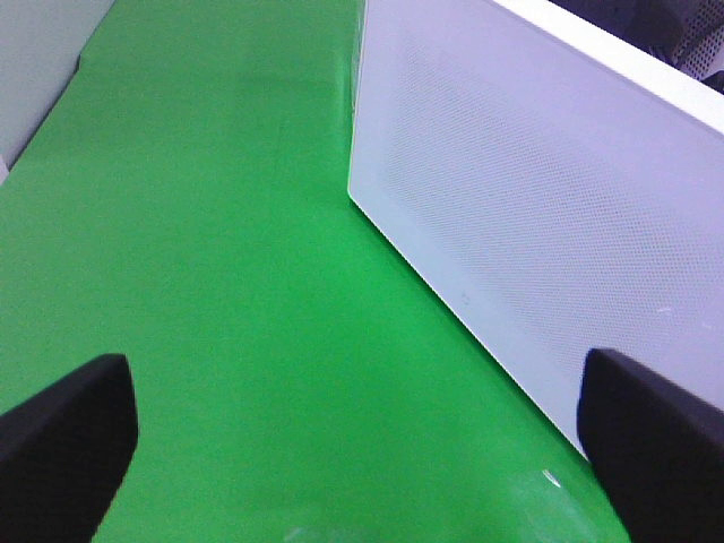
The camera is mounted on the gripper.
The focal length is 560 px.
Can you tell me which is farther away, the spot at (279, 434) or the spot at (708, 445)?

spot at (279, 434)

What's the distance to the spot at (55, 88) from the camera position, in millimeters? Number only.

652

I want to know how far the spot at (506, 299) is from the camera. Measure in millimeters. Number only.

395

What depth would a depth sensor at the camera report for the spot at (325, 229), in millimeters? Number only.

531

Would you say the spot at (561, 527) or the spot at (179, 58) is farther from the camera?

spot at (179, 58)

Using depth, how far is the spot at (55, 88) from the spot at (325, 229), in millimeters? Number only.

379

From the spot at (179, 58), how far is the spot at (279, 434), in millimeters? Number only.

530

